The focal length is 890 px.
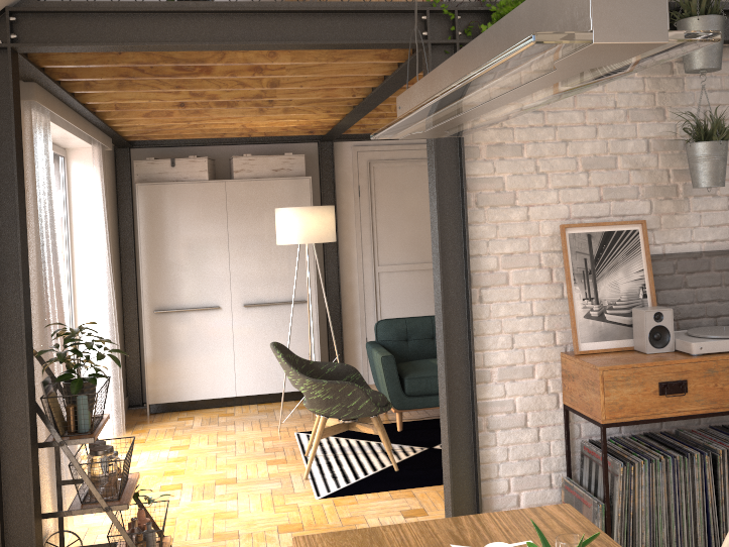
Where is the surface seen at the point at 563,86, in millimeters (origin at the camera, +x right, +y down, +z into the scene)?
(348, -327, 1531)

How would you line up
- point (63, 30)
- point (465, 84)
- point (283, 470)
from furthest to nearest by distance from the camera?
point (283, 470) → point (63, 30) → point (465, 84)

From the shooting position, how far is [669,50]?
3.98ft

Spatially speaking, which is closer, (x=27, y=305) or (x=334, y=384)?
(x=27, y=305)

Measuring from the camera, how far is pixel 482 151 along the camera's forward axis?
3944mm

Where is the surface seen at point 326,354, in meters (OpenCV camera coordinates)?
(-0.36, 0.77, 8.68)

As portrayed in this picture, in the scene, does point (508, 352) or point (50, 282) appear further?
point (50, 282)

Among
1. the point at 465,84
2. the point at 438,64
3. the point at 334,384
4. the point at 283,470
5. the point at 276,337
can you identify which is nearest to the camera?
the point at 465,84

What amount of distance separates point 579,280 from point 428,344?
3409 mm

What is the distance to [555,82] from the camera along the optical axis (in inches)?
57.7

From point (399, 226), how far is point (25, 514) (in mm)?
5470

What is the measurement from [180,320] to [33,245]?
3417 millimetres

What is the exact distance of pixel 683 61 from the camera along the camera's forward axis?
3.91 metres

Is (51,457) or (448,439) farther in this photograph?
(51,457)

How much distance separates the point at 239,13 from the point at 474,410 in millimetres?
1964

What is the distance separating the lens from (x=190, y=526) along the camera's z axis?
4969mm

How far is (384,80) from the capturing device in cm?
518

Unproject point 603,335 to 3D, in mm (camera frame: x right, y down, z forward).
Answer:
(1063, 276, 3944)

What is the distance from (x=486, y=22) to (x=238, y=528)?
9.55ft

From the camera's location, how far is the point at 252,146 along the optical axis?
8.46 meters

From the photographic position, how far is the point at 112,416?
6.81 meters

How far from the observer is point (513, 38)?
1434mm

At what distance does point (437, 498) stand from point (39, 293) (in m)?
2.42
